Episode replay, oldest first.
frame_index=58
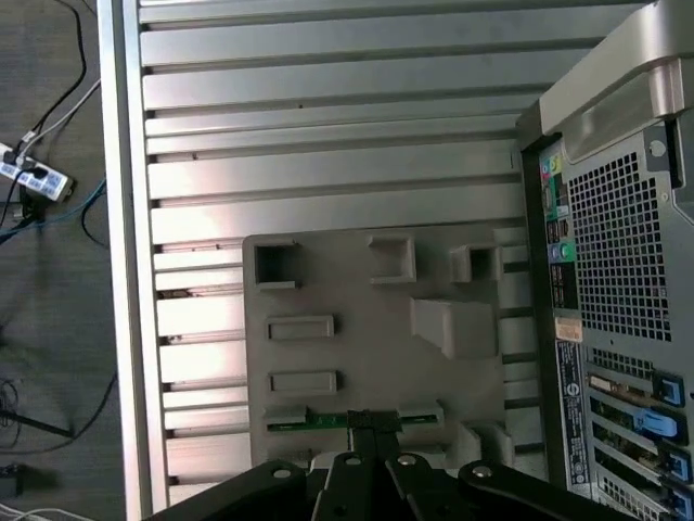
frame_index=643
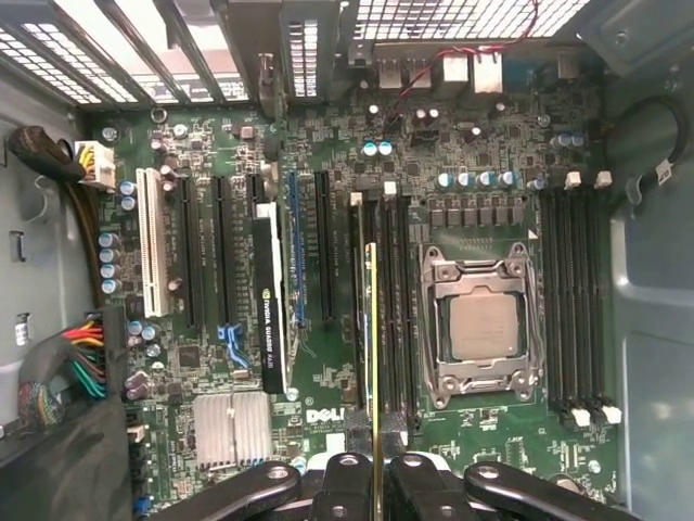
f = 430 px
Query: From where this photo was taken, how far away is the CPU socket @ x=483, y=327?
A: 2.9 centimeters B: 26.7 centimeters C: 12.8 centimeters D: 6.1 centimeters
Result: B
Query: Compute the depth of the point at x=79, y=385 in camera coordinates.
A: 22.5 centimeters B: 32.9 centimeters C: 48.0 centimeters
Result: A
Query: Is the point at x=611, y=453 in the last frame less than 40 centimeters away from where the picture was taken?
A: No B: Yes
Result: B
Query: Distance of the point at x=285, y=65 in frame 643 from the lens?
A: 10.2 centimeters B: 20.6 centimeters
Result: B
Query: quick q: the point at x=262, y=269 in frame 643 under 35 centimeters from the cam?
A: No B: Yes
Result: B
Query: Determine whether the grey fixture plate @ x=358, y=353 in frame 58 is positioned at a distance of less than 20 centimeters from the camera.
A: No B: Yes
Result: A
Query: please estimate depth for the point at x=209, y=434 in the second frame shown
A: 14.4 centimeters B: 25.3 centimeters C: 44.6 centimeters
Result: B
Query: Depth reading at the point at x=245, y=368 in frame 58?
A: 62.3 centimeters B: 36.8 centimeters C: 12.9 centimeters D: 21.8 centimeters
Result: B
